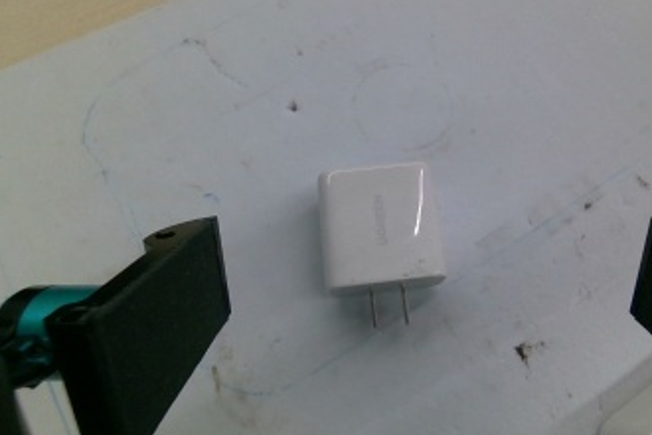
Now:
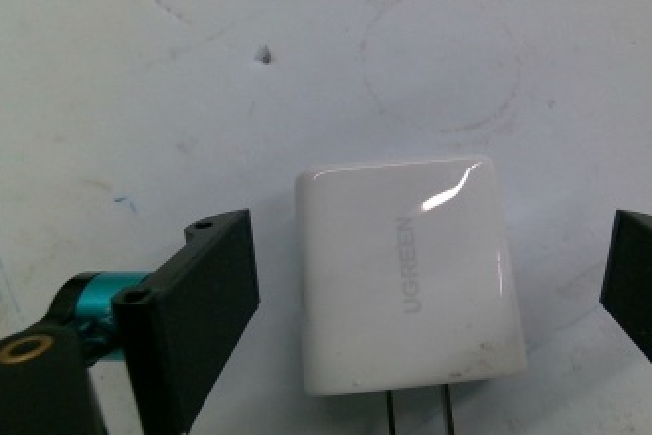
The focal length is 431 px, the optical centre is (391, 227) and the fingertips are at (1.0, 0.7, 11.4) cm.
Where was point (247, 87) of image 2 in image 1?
[284, 126]
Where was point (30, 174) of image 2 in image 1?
[153, 181]
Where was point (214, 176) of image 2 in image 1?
[265, 179]
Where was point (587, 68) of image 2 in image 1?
[496, 109]
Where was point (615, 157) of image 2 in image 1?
[513, 163]
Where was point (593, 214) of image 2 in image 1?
[498, 198]
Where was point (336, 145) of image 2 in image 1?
[339, 159]
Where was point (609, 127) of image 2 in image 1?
[509, 145]
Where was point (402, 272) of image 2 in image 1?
[376, 224]
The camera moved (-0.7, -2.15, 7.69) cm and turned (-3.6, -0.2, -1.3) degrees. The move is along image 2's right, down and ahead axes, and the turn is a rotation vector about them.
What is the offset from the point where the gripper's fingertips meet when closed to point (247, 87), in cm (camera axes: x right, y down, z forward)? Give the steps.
Match in image 1: (284, 126)
Lens distortion: small
Corrected for the turn = (284, 126) rotated by (3.6, 0.2, 1.3) degrees = (286, 95)
Shift in x = 286 - 247 = 39 px
Pixels from centre = 286 - 391 = -105 px
Depth = (focal length · move right - pixels from centre · move ahead) / shift = (431 · (-0.7) - (-105) · 7.69) / 39 = (-301.7 - (-807.45)) / 39 = 505.75 / 39 = 13.0 cm
Right of the camera = (x - centre x) · depth / focal length = (247 - 391) · 13.0 / 431 = -4.3 cm
Down from the camera = (y - centre y) · depth / focal length = (87 - 227) · 13.0 / 431 = -4.2 cm
Offset = (right, down, depth) - fingertips = (-4.3, -4.2, 13.0) - (1.0, 0.7, 11.4) = (-5.3, -4.9, 1.6) cm
Between the fingers? no
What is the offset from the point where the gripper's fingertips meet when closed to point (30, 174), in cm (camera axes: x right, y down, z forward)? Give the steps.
Match in image 1: (153, 181)
Lens distortion: small
Corrected for the turn = (153, 181) rotated by (3.6, 0.2, 1.3) degrees = (154, 148)
Shift in x = 154 - 30 = 124 px
Pixels from centre = 154 - 391 = -237 px
Depth = (focal length · move right - pixels from centre · move ahead) / shift = (431 · (-0.7) - (-237) · 7.69) / 124 = (-301.7 - (-1822.53)) / 124 = 1520.83 / 124 = 12.3 cm
Right of the camera = (x - centre x) · depth / focal length = (30 - 391) · 12.3 / 431 = -10.3 cm
Down from the camera = (y - centre y) · depth / focal length = (174 - 227) · 12.3 / 431 = -1.5 cm
Offset = (right, down, depth) - fingertips = (-10.3, -1.5, 12.3) - (1.0, 0.7, 11.4) = (-11.3, -2.2, 0.9) cm
Between the fingers? no
